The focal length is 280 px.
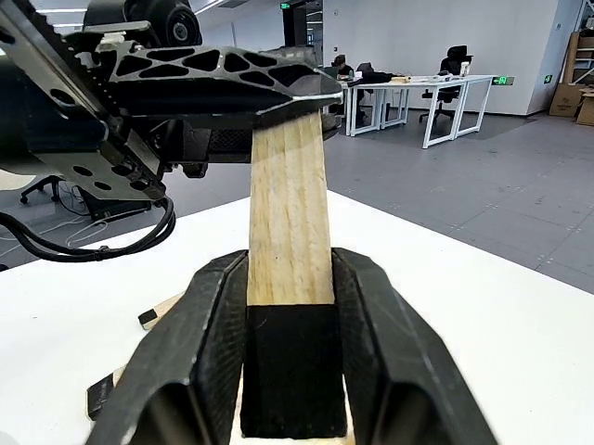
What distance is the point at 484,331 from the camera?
0.316 meters

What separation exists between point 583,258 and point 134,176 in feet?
6.691

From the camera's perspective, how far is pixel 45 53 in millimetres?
78

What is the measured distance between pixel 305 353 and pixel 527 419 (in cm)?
27.6

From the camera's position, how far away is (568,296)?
34.3cm

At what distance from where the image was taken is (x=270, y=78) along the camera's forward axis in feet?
0.351

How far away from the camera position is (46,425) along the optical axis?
0.860ft

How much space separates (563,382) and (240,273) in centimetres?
34.1

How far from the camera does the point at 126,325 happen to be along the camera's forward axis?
364 mm

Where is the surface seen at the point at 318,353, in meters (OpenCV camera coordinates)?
(0.008, 0.033, 0.084)

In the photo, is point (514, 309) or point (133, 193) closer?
point (133, 193)

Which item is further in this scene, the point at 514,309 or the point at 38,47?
the point at 514,309

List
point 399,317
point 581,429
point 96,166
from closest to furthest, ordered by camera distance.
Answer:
point 399,317
point 96,166
point 581,429

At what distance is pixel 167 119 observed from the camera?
109mm

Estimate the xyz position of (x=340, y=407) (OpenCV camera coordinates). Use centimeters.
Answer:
(1.3, 4.7, 8.0)

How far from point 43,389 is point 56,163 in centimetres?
31.9

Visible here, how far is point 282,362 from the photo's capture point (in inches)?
3.29

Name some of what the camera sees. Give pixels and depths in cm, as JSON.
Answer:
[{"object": "wooden leg", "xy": [289, 232], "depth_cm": 9.9}]
